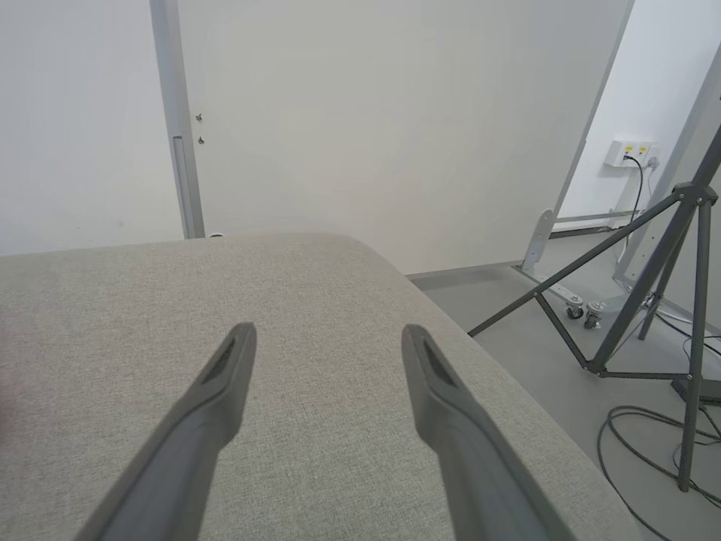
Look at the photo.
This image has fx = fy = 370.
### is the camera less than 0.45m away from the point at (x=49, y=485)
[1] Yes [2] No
1

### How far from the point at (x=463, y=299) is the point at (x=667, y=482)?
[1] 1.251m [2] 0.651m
2

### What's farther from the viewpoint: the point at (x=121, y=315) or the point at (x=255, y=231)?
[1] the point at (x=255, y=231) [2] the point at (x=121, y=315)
1

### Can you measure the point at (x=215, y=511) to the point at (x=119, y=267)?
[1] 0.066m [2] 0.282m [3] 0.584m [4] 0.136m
2

